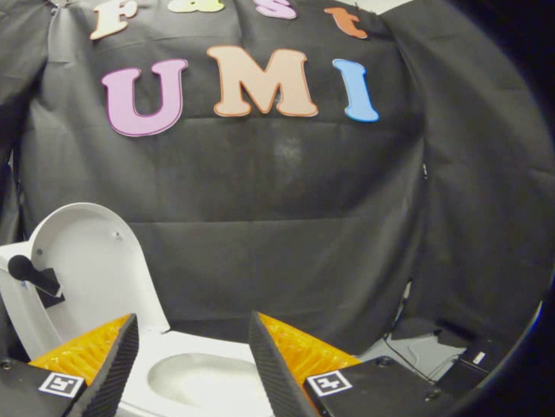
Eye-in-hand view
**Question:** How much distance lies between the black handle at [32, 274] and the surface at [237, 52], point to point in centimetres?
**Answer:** 86.6

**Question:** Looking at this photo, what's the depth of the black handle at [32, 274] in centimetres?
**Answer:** 21.1

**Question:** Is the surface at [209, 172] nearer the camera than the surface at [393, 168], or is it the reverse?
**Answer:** surface at [209, 172]

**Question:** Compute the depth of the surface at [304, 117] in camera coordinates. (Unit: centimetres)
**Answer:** 77.5

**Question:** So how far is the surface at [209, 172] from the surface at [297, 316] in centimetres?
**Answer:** 65.7

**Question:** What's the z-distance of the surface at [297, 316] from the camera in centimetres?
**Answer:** 86.1

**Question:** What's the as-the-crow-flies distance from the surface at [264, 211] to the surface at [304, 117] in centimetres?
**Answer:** 37.0

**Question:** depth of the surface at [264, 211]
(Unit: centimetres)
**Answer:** 78.9

